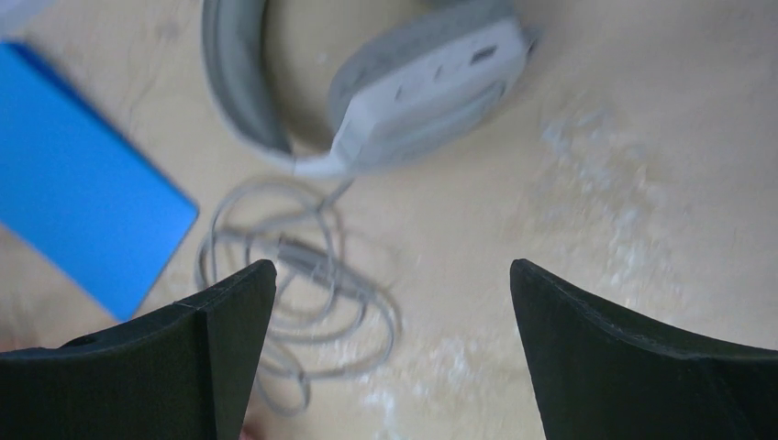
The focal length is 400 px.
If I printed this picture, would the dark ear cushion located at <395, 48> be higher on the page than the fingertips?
Yes

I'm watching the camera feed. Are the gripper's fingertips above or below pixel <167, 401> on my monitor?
Above

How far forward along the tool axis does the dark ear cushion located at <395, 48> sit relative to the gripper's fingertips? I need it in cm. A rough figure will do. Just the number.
11

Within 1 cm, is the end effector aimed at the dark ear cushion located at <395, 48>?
No

